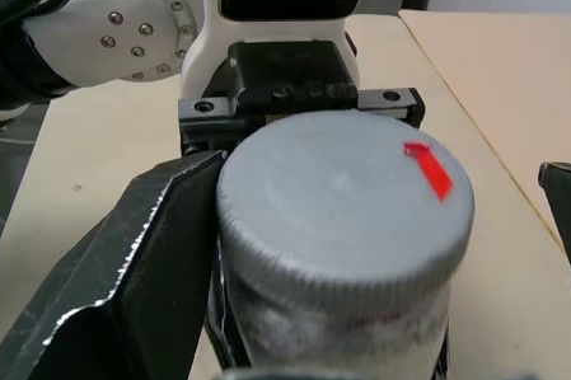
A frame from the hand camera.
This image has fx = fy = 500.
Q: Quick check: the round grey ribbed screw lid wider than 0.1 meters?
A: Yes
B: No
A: B
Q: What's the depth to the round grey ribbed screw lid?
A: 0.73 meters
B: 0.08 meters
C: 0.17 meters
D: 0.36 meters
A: B
